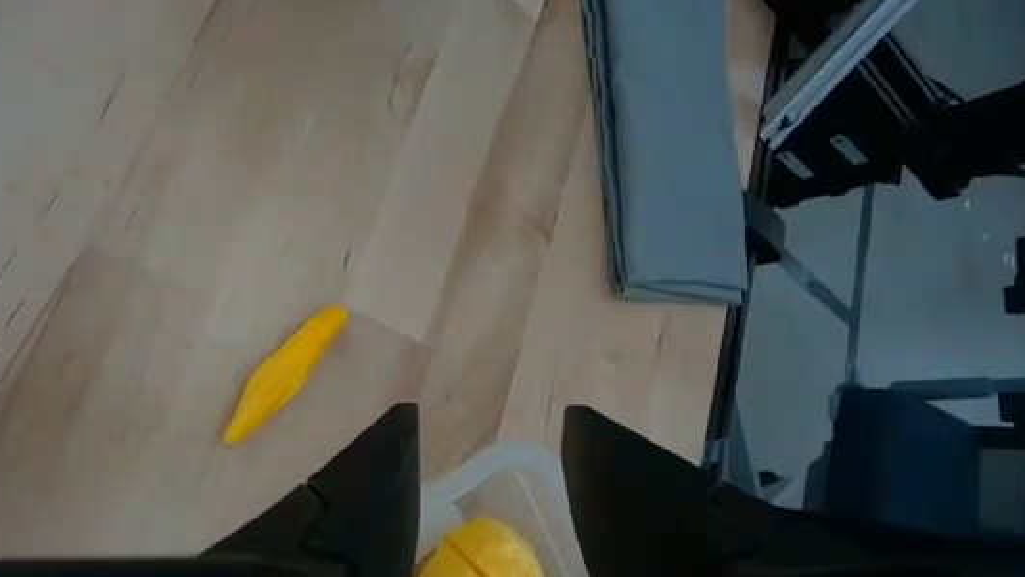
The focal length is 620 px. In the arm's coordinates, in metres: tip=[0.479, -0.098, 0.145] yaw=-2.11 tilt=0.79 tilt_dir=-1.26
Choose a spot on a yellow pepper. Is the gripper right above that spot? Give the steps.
Yellow pepper: pixel (280, 376)
Where the gripper would land: (247, 454)
Error right in the image ≈ 0.006 m
Error up in the image ≈ 0.028 m
Image right, in the arm's axes = (cos(yaw), sin(yaw)) = (cos(-2.11), sin(-2.11)) = (-0.513, -0.858)
Image up, in the arm's axes = (-sin(yaw), cos(yaw)) = (0.858, -0.513)
Move = error right × image right + error up × image up = 0.006 × (-0.513, -0.858) + 0.028 × (0.858, -0.513) = (0.021, -0.020) m
Target = tip + move = (0.479, -0.098) + (0.021, -0.020) = (0.500, -0.118) m
Length of the move = √(0.021² + (-0.020)²) = 0.029 m
Lined up (within 0.02 m)? 0.029 ≥ 0.02, so no
